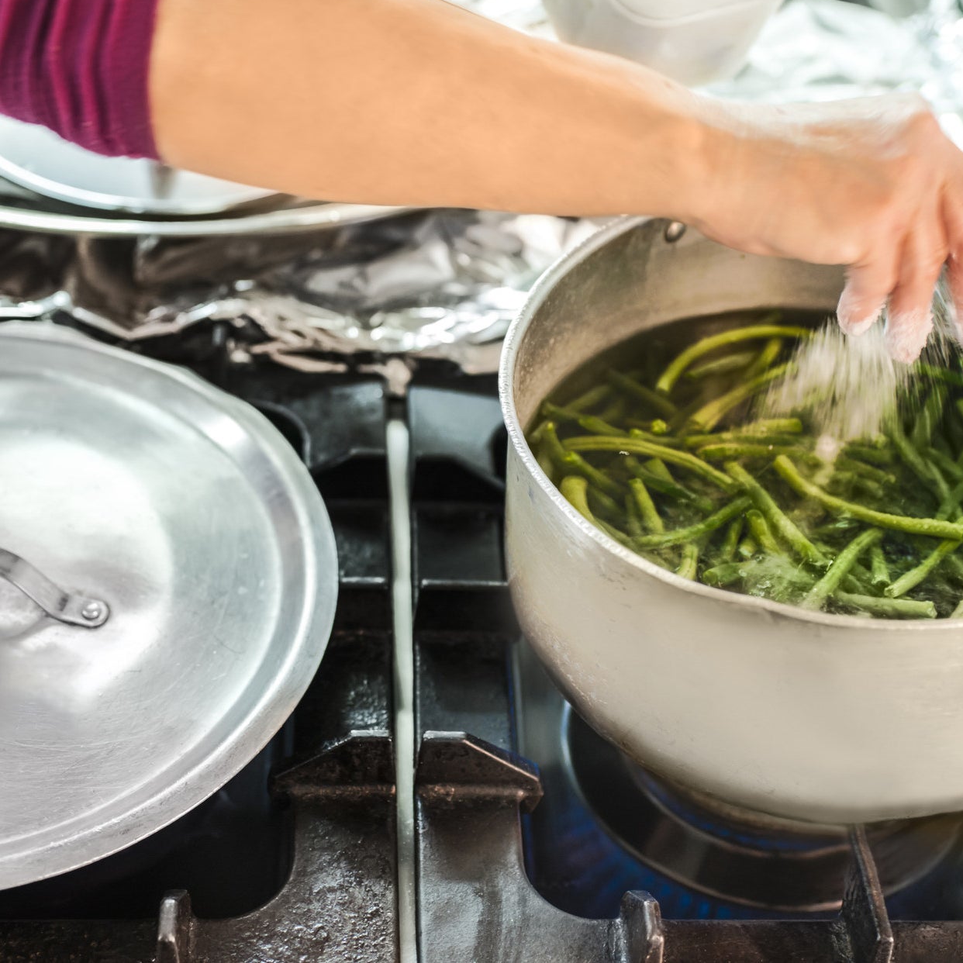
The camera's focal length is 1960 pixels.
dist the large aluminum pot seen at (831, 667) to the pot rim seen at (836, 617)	30 mm
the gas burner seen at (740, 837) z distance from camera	924 mm
